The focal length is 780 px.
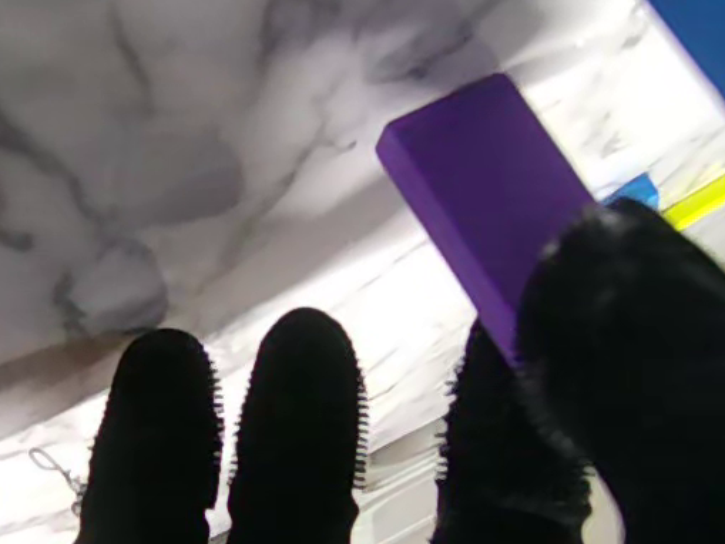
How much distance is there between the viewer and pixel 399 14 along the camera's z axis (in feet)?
0.284

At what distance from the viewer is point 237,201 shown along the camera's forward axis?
10.1 centimetres

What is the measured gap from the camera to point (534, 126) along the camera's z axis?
10.1 cm

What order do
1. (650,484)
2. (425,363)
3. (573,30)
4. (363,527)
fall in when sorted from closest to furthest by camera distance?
(650,484) < (573,30) < (425,363) < (363,527)

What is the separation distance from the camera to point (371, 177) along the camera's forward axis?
0.397 ft

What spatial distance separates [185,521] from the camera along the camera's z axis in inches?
3.82

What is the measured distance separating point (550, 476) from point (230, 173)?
58mm

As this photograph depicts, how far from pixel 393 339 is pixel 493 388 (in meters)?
0.140

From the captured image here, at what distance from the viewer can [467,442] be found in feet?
0.365

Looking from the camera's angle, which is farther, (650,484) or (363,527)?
(363,527)

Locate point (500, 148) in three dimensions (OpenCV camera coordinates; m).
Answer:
(0.016, -0.014, 0.099)

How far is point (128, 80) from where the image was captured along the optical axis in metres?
0.069

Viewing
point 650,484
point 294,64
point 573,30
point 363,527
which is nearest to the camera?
point 650,484

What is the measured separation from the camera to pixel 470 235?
0.095 meters

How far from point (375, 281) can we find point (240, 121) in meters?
0.095

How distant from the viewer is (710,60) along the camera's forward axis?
7.2 centimetres

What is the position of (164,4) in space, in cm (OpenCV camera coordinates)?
(-1.6, -2.1, 6.4)

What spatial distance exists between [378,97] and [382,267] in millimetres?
72

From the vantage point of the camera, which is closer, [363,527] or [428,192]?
[428,192]

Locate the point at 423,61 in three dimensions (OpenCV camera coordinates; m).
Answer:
(0.007, -0.025, 0.099)

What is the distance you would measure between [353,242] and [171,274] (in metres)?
0.043

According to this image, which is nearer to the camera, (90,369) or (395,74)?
(395,74)

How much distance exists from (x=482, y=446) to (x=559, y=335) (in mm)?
49
